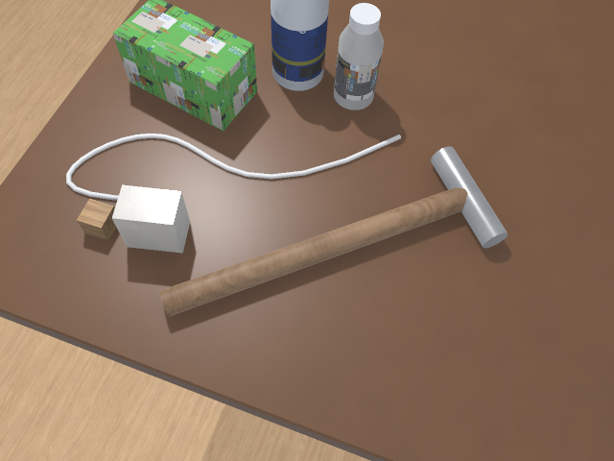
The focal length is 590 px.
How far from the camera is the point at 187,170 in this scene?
2.039ft

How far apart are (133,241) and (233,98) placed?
0.185 meters

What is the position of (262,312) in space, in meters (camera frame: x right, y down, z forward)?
(-0.041, 0.076, 0.549)

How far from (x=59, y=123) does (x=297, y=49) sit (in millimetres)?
270

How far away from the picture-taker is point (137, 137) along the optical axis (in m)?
0.635

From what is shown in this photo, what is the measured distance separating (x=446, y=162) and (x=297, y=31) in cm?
20.2

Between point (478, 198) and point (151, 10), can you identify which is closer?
point (478, 198)

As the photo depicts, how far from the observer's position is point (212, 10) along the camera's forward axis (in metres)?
0.736

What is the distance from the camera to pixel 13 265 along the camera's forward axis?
1.851 feet

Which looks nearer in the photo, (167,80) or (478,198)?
(478,198)

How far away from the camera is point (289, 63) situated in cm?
64.3

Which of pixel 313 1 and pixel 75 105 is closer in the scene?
pixel 313 1

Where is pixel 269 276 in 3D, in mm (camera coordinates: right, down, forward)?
(-35, 42, 547)

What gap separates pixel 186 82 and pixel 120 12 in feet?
5.189

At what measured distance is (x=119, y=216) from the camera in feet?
1.734

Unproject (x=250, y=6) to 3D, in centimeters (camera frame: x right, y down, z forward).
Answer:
(-7.0, -28.0, 74.2)

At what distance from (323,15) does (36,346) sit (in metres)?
1.187

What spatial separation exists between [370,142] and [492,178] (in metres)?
0.136

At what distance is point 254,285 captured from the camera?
1.812 ft

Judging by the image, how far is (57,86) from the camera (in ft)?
6.004

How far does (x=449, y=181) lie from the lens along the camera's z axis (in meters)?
0.603
